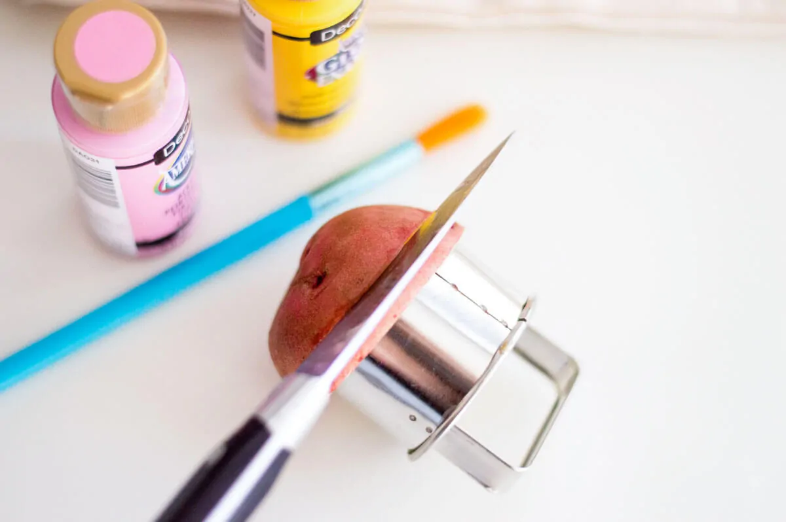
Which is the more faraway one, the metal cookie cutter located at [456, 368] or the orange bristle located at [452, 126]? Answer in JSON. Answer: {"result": "orange bristle"}
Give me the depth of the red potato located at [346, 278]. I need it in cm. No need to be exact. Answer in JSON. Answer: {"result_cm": 24}
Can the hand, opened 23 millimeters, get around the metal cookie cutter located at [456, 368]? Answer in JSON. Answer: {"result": false}
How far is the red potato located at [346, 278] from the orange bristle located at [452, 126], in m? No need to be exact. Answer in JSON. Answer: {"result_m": 0.08}
